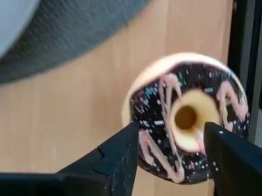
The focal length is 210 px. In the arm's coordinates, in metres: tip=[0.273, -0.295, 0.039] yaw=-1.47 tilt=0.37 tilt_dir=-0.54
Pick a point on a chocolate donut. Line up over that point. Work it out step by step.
Chocolate donut: pixel (186, 116)
Where the gripper would land: (162, 129)
Offset right in the picture ≈ 0.020 m
Offset up in the picture ≈ 0.005 m
Picture right, in the arm's axes = (cos(yaw), sin(yaw)) = (cos(-1.47), sin(-1.47)) = (0.101, -0.995)
Picture up, in the arm's axes = (-sin(yaw), cos(yaw)) = (0.995, 0.101)
Move = offset right * picture right + offset up * picture up = 0.020 * (0.101, -0.995) + 0.005 * (0.995, 0.101) = (0.007, -0.019) m
New position = tip + move = (0.273, -0.295) + (0.007, -0.019) = (0.280, -0.314) m
Length of the move = sqrt(0.007^2 + (-0.019)^2) = 0.02025 m
Lined up before the move (within 0.02 m)? 0.02025 >= 0.02, so no
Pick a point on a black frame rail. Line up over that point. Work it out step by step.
Black frame rail: pixel (249, 52)
Where the gripper would land: (162, 129)
Offset right in the picture ≈ 0.072 m
Offset up in the picture ≈ 0.047 m
Picture right, in the arm's axes = (cos(yaw), sin(yaw)) = (cos(-1.47), sin(-1.47)) = (0.101, -0.995)
Picture up, in the arm's axes = (-sin(yaw), cos(yaw)) = (0.995, 0.101)
Move = offset right * picture right + offset up * picture up = 0.072 * (0.101, -0.995) + 0.047 * (0.995, 0.101) = (0.054, -0.067) m
New position = tip + move = (0.273, -0.295) + (0.054, -0.067) = (0.327, -0.362) m
Length of the move = sqrt(0.054^2 + (-0.067)^2) = 0.086 m
Lined up before the move (within 0.02 m)? 0.086 >= 0.02, so no
